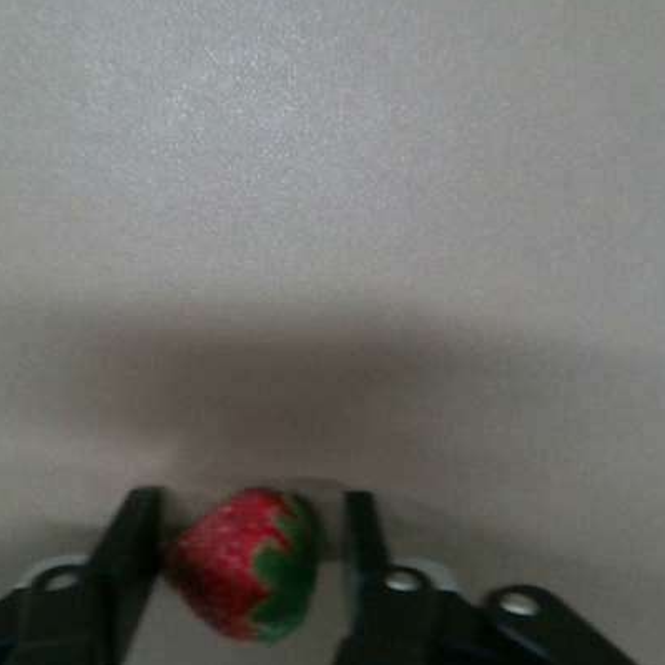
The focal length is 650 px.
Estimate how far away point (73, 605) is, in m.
0.107
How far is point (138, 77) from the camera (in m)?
0.147
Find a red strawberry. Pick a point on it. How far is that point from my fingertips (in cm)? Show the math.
Where the fingertips would meet: pixel (249, 526), depth ≈ 16.4 cm
Red strawberry: pixel (241, 566), depth ≈ 13.5 cm
Forward = object depth - fingertip depth = 13.5 - 16.4 = -2.9 cm
Right of the fingertips ≈ 0.0 cm
Down from the fingertips ≈ -0.3 cm
Straight-line distance = sqrt(forward^2 + right^2 + down^2) = sqrt((-2.9)^2 + 0.0^2 + (-0.3)^2) = 2.9 cm
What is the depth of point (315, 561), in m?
0.147
